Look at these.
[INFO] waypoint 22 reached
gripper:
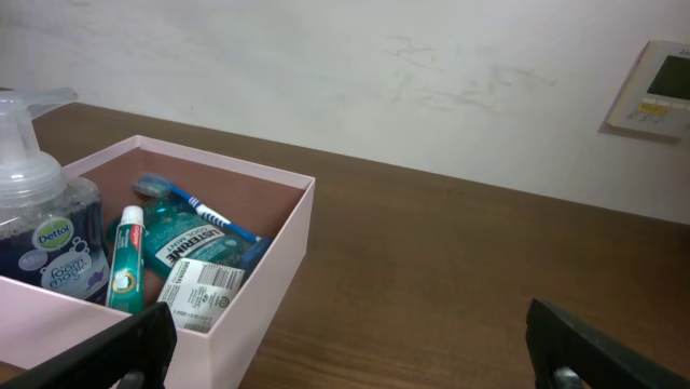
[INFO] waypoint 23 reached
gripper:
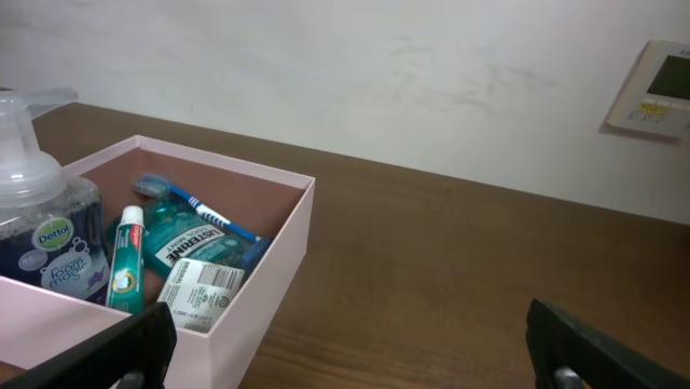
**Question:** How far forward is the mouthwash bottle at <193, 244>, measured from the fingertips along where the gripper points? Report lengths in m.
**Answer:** 0.192

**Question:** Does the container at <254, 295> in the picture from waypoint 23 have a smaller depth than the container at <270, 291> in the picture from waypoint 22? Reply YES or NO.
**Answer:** YES

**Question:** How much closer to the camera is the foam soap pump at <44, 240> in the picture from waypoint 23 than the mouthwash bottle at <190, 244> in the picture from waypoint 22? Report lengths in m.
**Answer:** 0.086

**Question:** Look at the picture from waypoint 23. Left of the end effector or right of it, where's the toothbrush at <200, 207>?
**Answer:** left

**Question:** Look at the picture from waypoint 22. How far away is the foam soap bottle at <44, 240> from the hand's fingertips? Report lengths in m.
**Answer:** 0.233

